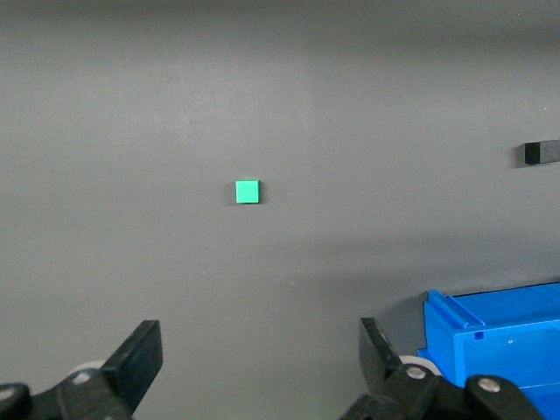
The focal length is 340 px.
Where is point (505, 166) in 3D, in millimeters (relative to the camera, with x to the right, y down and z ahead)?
(387, -82, 584)

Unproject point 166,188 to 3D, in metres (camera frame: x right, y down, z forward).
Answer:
(-0.200, -0.044, 0.585)

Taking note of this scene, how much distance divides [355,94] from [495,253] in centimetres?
37.9

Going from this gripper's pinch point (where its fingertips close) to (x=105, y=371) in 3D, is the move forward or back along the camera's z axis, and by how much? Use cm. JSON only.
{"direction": "back", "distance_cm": 4.9}

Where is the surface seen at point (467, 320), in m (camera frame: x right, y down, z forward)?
(0.280, 0.162, 0.510)

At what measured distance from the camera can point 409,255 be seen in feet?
1.99

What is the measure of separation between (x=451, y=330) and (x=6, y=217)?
0.76 meters

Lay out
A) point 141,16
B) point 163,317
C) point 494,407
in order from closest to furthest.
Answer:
point 494,407 → point 141,16 → point 163,317

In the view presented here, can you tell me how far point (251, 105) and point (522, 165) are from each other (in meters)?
0.48

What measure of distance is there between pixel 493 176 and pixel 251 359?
0.55 metres

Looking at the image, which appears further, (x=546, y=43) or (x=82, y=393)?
(x=546, y=43)

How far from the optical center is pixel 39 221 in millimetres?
590

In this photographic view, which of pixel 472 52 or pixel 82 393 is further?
pixel 472 52

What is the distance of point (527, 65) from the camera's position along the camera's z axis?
559 mm

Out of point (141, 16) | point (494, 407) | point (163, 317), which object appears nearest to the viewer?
point (494, 407)

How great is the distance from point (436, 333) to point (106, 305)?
0.59 meters

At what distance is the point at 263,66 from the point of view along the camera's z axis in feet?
1.83

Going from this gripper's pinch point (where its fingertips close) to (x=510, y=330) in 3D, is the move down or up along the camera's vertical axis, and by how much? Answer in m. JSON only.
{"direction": "down", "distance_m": 0.102}

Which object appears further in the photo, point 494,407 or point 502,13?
point 502,13

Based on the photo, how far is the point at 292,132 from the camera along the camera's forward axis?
1.881 feet

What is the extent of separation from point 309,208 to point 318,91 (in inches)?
7.78

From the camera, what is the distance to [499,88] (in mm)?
565

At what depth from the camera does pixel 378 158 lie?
0.58 metres

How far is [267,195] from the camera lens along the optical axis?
589 millimetres

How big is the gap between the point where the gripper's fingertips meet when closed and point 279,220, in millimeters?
434

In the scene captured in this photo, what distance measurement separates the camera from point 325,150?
1.897 ft

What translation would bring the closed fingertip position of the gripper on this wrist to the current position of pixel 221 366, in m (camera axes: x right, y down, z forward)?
(-0.104, 0.225, 0.471)
